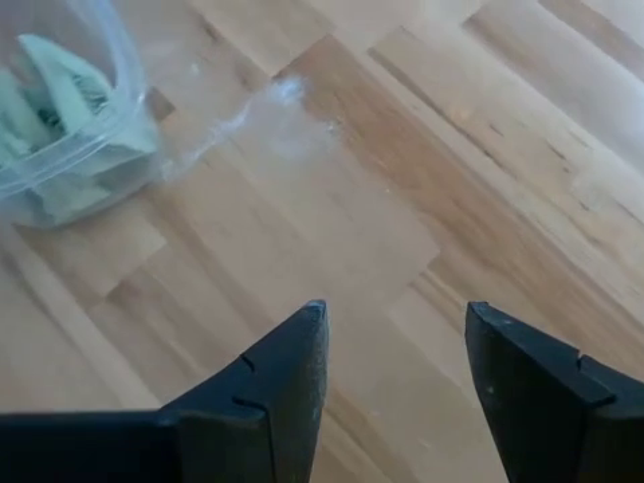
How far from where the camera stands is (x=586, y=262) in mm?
182

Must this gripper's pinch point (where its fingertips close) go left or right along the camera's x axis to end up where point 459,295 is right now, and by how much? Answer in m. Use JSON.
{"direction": "right", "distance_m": 0.039}

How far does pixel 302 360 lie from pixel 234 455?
0.095 feet

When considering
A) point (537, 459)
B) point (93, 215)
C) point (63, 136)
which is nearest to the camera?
point (537, 459)

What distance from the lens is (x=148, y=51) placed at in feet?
0.74

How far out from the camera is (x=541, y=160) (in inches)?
7.72

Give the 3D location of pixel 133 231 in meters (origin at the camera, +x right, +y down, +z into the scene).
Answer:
(-0.082, -0.004, 0.199)

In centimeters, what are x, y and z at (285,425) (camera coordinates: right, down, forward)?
(-0.6, 2.9, 6.8)

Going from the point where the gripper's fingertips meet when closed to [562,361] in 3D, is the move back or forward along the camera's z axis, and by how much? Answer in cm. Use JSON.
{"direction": "back", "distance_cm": 3.8}

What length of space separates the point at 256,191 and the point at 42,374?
11.4 centimetres

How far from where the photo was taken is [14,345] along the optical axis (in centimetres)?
18.8

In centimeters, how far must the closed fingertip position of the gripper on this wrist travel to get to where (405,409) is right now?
8.1

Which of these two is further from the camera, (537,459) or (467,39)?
(467,39)

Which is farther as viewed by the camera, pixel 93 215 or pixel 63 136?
pixel 93 215

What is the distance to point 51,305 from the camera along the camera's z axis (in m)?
0.19

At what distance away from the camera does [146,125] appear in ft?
0.67

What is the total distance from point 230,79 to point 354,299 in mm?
124

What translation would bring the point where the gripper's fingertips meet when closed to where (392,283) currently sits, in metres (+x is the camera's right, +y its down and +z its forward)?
(0.010, -0.001, 0.077)

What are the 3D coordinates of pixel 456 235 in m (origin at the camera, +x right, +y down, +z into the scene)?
(0.060, -0.003, 0.189)

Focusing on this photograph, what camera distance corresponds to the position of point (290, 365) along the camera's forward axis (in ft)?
0.24

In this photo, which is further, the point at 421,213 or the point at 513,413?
the point at 421,213

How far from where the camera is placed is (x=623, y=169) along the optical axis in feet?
0.63

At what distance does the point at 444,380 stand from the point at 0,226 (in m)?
0.20

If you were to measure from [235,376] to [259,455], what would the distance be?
0.58 inches

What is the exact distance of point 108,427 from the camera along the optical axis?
0.04 meters

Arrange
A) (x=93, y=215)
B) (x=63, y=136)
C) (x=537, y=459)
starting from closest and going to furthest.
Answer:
(x=537, y=459) → (x=63, y=136) → (x=93, y=215)
